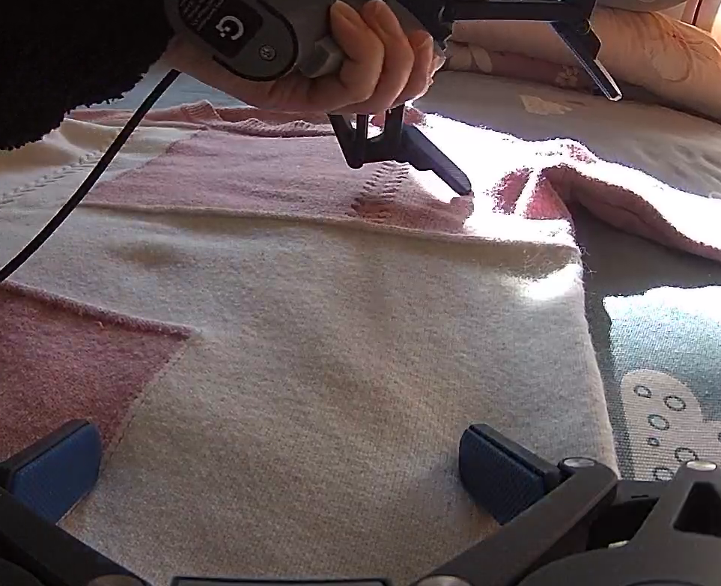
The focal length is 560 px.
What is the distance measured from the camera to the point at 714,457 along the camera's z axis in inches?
6.18

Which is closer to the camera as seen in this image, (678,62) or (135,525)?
(135,525)

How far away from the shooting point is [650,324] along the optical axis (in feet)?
0.737

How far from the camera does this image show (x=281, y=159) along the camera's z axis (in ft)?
1.259

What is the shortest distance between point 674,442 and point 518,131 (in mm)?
419

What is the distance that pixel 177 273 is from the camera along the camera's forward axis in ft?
0.763

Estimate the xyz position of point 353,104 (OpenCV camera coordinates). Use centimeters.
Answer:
(-0.1, -7.5, 21.6)

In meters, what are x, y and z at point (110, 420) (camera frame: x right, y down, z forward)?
(-0.074, 0.038, 0.152)

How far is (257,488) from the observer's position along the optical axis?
13.7 cm

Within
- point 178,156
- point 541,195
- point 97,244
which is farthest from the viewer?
point 178,156

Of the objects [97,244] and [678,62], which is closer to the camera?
[97,244]

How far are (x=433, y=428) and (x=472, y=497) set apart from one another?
0.093ft

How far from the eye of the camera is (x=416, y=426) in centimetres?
16.1

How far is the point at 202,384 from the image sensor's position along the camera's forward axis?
0.556ft

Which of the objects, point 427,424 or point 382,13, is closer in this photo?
point 427,424

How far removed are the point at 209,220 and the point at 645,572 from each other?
0.856ft

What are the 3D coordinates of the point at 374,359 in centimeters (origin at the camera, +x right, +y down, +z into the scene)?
(0.5, 2.2, 18.7)

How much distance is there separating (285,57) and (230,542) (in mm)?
146

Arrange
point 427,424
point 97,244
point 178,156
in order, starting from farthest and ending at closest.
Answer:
1. point 178,156
2. point 97,244
3. point 427,424

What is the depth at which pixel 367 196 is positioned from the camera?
0.315 metres

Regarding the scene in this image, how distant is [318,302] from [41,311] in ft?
0.370

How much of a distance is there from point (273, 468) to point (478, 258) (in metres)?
0.148

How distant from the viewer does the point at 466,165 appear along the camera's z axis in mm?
373
